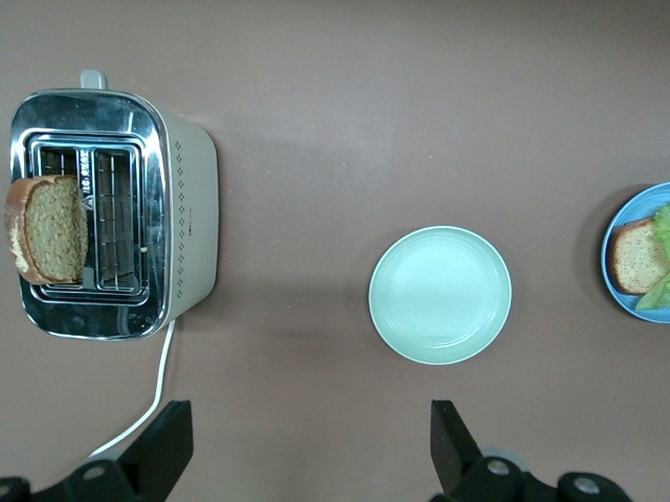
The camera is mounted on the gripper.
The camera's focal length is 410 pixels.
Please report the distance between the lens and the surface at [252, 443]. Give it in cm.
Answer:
62.0 cm
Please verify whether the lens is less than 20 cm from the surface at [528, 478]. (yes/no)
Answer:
yes
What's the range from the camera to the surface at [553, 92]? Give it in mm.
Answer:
550 mm
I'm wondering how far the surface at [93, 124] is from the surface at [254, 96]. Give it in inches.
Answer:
9.0 in
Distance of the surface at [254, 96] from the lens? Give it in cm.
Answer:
55.4 cm
